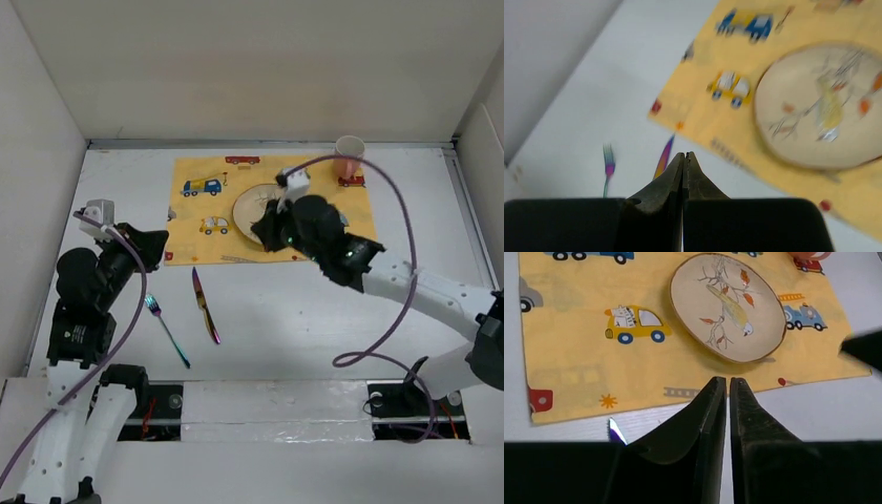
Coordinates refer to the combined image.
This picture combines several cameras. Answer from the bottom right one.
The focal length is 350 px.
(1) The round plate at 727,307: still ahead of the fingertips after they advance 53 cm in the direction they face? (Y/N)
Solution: N.
